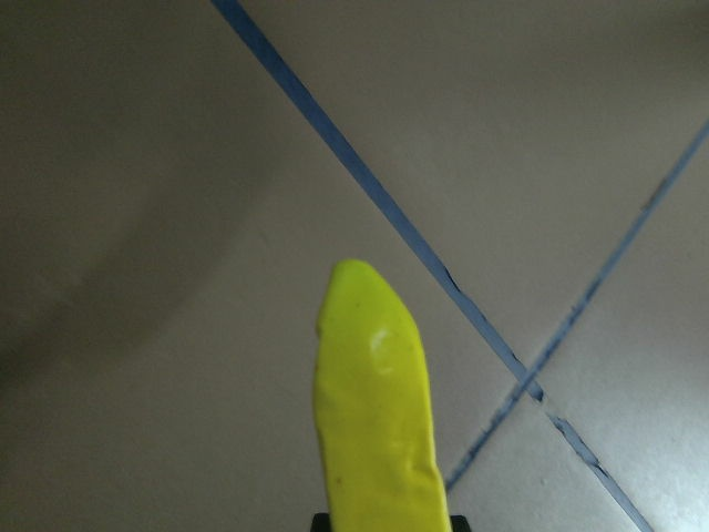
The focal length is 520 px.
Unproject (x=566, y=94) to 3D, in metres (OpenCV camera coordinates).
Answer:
(0.133, -0.110, 0.324)

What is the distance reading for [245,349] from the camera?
0.257 m

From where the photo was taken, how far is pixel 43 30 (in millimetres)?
204

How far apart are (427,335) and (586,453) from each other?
17.6cm

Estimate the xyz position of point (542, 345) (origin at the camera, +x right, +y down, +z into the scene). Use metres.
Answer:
(0.125, 0.051, 0.343)

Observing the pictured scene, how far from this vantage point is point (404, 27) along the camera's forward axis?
0.271 m

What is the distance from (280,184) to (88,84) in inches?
3.60

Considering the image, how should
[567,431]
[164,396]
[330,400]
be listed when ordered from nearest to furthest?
[330,400] → [164,396] → [567,431]

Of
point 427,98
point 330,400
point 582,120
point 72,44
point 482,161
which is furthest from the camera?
point 582,120

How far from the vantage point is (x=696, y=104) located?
0.378 m

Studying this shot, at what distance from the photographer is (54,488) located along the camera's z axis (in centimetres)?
22.8

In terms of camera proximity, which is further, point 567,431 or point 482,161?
point 567,431

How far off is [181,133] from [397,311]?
14.5 centimetres

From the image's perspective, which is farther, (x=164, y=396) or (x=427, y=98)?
(x=427, y=98)

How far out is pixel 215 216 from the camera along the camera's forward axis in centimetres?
24.2

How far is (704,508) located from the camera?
45.4 centimetres

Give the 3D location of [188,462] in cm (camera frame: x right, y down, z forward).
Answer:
(-8.1, 9.5, 25.2)

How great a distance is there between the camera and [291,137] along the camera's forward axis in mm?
253

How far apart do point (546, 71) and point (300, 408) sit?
247mm

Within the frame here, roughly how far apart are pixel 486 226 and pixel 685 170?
188 mm

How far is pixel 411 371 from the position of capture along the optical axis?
136mm

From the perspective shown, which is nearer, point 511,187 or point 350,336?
point 350,336

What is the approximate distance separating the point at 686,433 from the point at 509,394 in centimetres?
20.6
